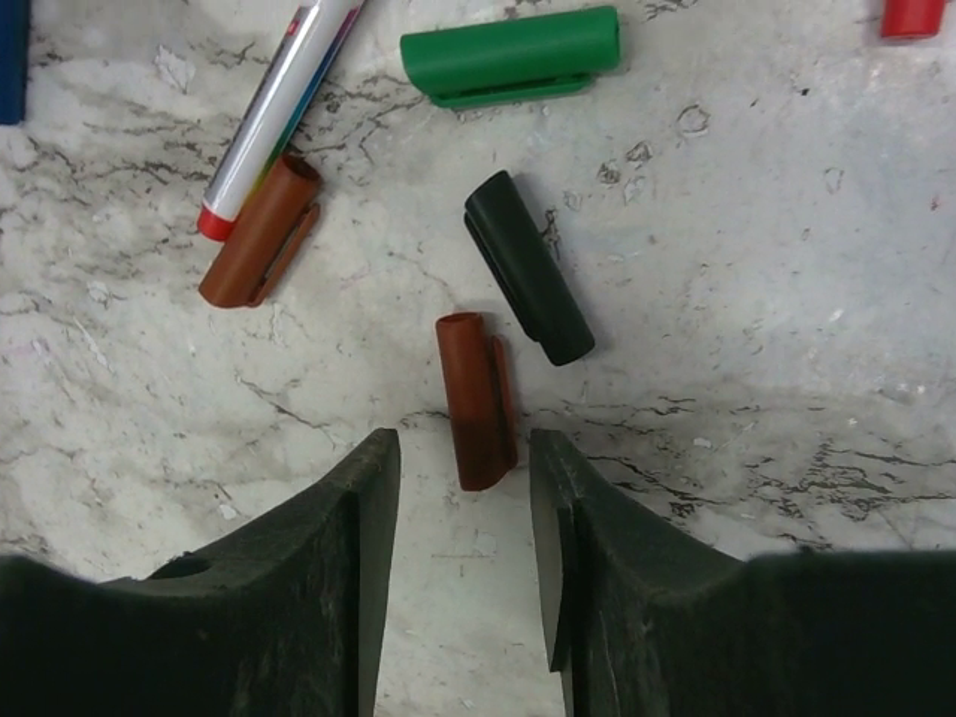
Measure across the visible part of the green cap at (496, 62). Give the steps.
Physical span ≈ 4.1 cm
Edge pixels: (409, 75), (619, 45)
Span in the image = √((619 − 409)² + (75 − 45)²) = 212 px
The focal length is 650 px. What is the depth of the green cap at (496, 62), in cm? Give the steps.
Distance = focal length × physical span ÷ span in the image = 650 × 4.1 ÷ 212 = 12.6 cm
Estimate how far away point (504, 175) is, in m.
0.131
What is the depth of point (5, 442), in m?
0.217
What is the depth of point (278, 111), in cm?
14.0
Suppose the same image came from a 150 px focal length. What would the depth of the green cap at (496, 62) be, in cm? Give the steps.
Distance = focal length × physical span ÷ span in the image = 150 × 4.1 ÷ 212 = 2.9 cm
